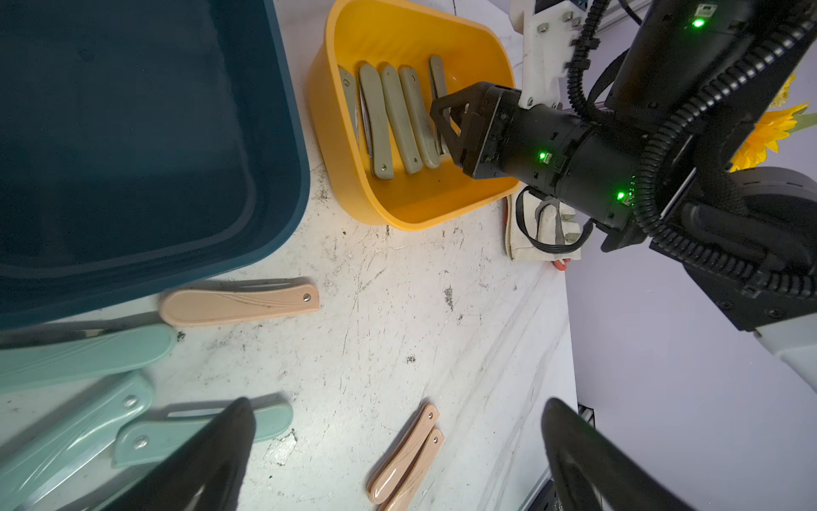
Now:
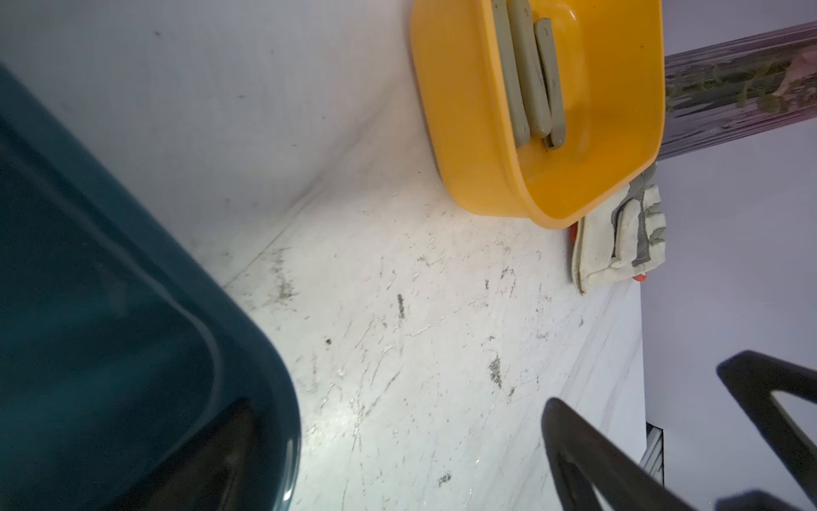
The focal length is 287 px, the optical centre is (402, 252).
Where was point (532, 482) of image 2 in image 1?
[477, 396]
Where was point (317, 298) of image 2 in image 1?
[340, 205]
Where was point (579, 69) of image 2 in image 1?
hidden
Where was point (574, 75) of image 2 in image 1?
hidden
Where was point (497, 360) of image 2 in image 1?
[450, 289]
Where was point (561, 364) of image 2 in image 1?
[499, 313]
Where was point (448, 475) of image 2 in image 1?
[413, 358]
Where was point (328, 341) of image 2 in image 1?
[344, 233]
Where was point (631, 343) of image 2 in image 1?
[559, 322]
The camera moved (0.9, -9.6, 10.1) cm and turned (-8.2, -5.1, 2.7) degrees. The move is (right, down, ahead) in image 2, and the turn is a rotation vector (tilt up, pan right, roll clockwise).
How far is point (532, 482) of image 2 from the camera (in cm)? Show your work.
In image 1: (477, 396)
Lens distortion: small, but non-square pixels can throw off triangulation
Estimated depth ≈ 28.3 cm
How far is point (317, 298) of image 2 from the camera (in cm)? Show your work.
In image 1: (340, 205)
Lens distortion: small
With the camera's turn undone = (340, 205) rotated by (8.2, 5.1, -2.7) degrees = (362, 165)
Disparity in y = 165 - 298 = -133 px
Pixels from centre = 165 - 252 = -87 px
Depth = (focal length * move down - pixels from centre * move ahead) / disparity = (287 * (-9.6) - (-87) * 10.1) / (-133) = (-2755.2 - (-878.7)) / (-133) = -1876.5 / (-133) = 14.1 cm
